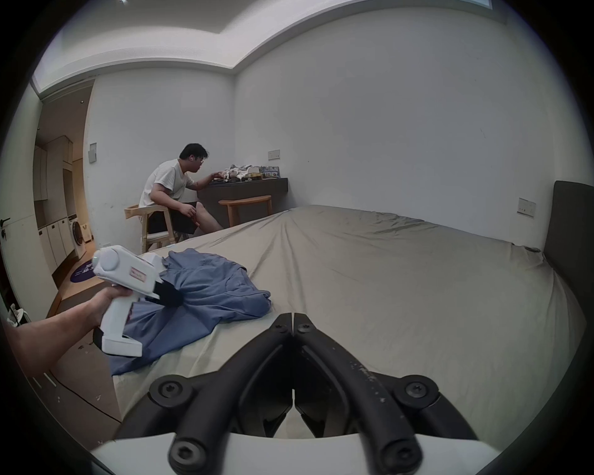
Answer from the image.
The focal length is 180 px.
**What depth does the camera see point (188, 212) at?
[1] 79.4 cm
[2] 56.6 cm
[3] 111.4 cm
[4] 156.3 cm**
[3] 111.4 cm

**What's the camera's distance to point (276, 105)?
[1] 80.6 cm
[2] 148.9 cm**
[2] 148.9 cm

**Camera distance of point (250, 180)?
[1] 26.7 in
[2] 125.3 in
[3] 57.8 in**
[3] 57.8 in

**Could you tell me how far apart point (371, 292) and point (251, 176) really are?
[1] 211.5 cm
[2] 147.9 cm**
[2] 147.9 cm

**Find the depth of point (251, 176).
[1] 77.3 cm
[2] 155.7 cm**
[2] 155.7 cm

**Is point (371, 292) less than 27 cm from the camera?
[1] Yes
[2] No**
[2] No

